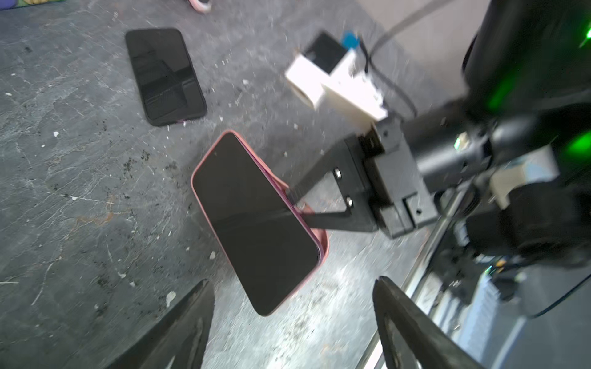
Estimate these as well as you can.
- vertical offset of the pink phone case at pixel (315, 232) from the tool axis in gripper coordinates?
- 2.7 centimetres down
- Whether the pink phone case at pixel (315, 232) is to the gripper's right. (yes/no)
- yes
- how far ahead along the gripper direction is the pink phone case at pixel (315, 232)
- 6.9 centimetres
